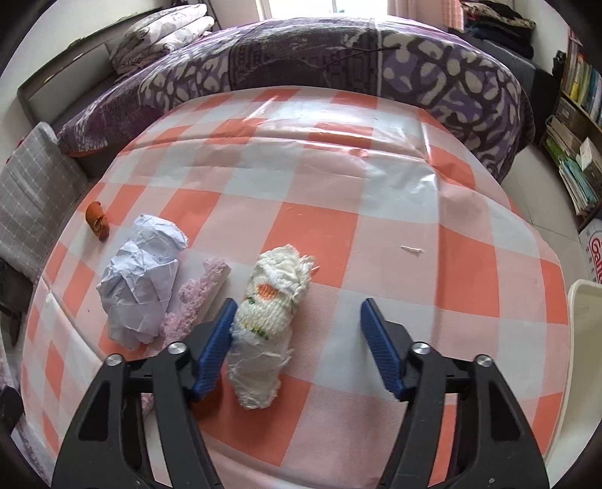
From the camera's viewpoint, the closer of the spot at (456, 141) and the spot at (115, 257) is the spot at (115, 257).
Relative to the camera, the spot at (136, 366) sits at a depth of 6.5 centimetres.
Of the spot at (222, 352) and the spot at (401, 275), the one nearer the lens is the spot at (222, 352).
